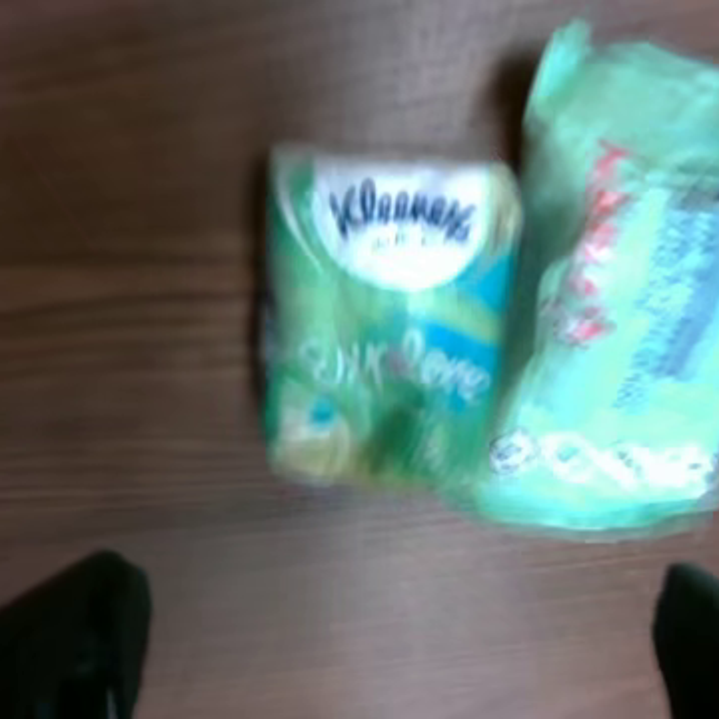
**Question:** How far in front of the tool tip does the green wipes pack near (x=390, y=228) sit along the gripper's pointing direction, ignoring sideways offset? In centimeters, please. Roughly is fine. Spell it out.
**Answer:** Six centimetres

